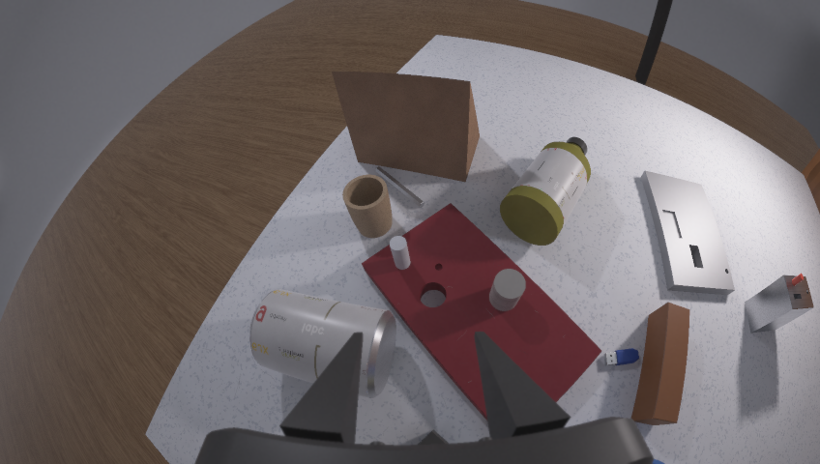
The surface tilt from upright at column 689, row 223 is 90 deg.
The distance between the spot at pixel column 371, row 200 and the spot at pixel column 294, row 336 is 18cm.
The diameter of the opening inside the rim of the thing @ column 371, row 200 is 4cm.
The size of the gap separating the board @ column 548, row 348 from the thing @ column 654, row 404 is 6cm.
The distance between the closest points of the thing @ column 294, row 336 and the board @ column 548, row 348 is 1cm.
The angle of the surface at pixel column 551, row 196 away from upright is 71 deg.
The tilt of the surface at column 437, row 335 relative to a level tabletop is 0 deg.
